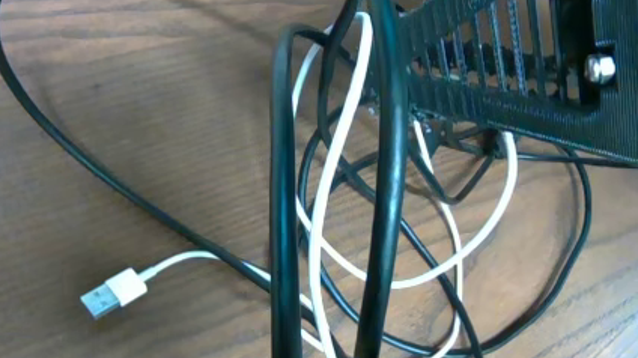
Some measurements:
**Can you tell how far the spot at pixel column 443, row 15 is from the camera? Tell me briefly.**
Roughly 128 mm.

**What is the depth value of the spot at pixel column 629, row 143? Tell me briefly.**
It's about 109 mm away.

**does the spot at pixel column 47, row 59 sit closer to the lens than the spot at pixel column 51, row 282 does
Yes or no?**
no

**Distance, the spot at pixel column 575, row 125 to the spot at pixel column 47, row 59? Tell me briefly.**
It's about 259 mm.

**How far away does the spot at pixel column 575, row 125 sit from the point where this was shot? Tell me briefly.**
The spot at pixel column 575, row 125 sits about 116 mm away.

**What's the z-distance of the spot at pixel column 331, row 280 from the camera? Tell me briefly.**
I'd estimate 257 mm.

